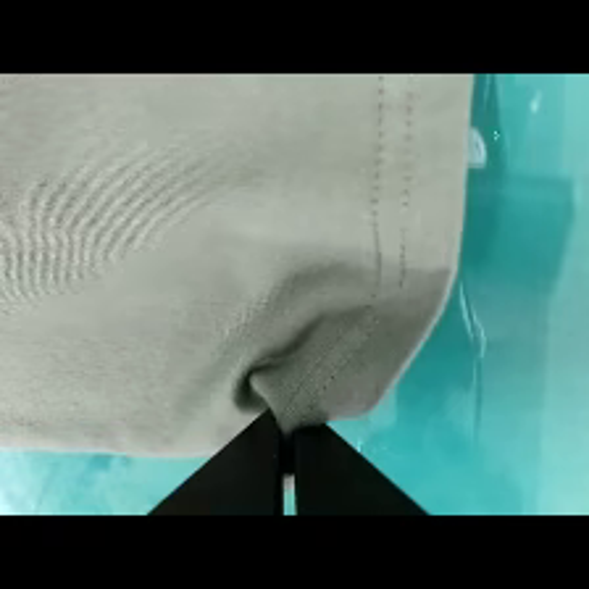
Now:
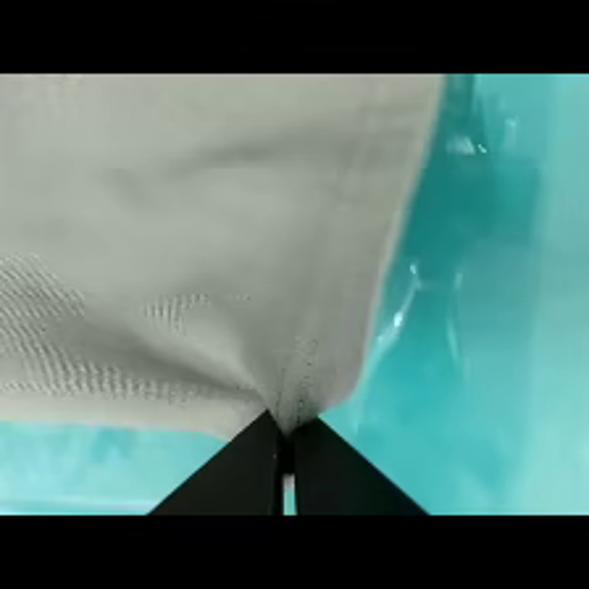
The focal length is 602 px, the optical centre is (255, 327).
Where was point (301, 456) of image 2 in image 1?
on the gripper
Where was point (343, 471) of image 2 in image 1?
on the gripper
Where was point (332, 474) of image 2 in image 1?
on the gripper
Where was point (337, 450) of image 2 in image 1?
on the gripper
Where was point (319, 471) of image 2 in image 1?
on the gripper
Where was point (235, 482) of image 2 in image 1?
on the gripper
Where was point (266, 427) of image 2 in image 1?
on the gripper
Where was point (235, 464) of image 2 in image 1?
on the gripper
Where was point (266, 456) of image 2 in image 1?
on the gripper
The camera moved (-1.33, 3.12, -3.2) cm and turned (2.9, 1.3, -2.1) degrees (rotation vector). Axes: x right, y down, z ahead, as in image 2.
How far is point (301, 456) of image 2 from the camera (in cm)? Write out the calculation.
In image 1: it moves with the camera, so can't triangulate
Estimated depth ≈ 13.2 cm
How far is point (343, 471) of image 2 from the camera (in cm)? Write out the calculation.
In image 1: it moves with the camera, so can't triangulate
Estimated depth ≈ 12.1 cm
